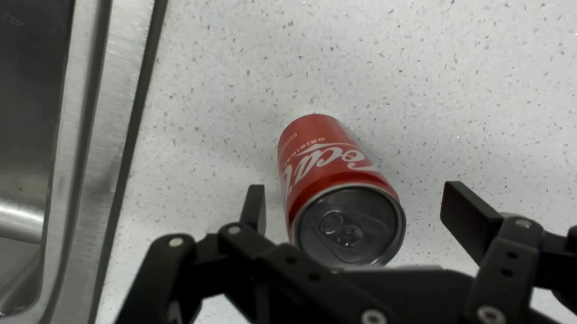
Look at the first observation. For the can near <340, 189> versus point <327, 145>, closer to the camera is the can near <340, 189>.
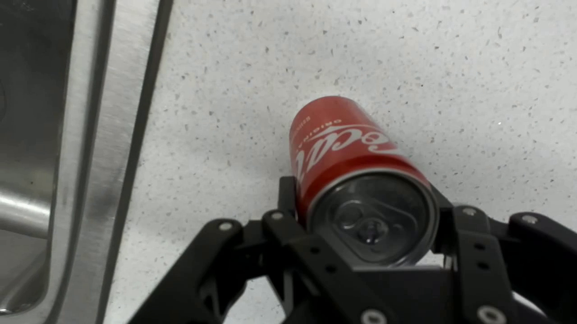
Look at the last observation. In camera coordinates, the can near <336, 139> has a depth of 15.2cm.
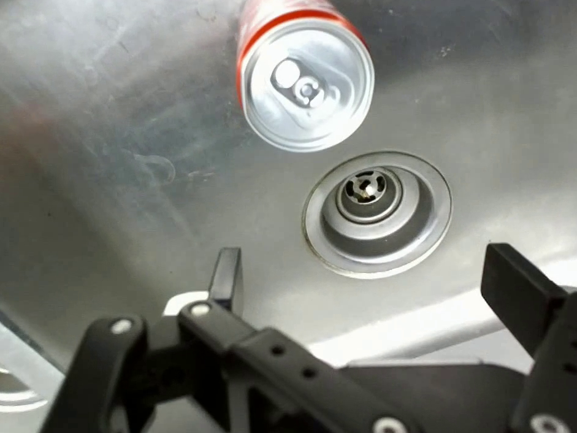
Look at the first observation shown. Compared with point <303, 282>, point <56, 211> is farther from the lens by 14.9cm.
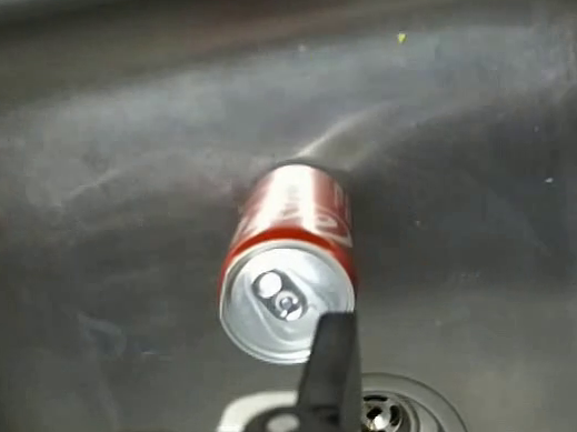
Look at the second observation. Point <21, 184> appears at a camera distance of 35.6cm.
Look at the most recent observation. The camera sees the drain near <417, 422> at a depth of 45.1cm.
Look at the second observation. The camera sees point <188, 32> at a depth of 19.4cm.
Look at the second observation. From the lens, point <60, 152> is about 20.6cm away.
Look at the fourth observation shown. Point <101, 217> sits 42.8cm from the camera.
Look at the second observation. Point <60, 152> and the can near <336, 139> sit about 17.3cm from each other.
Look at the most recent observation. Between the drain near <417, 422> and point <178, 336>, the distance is 14.0cm.
